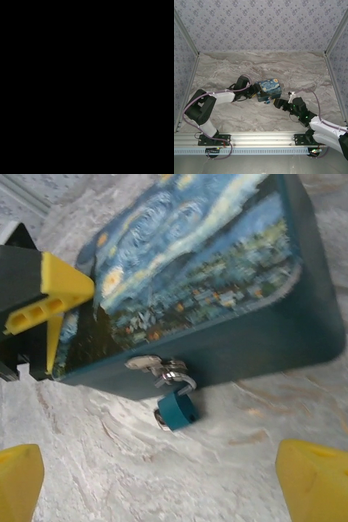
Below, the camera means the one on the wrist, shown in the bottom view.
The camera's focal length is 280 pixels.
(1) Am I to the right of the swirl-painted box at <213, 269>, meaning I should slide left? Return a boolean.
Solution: false
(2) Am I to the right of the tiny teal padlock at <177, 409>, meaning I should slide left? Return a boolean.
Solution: false
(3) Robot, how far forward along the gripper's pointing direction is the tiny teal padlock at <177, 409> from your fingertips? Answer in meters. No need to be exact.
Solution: 0.08 meters
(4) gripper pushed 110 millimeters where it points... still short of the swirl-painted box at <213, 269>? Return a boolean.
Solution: false
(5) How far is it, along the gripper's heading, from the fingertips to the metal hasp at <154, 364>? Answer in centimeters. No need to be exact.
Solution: 6 centimeters
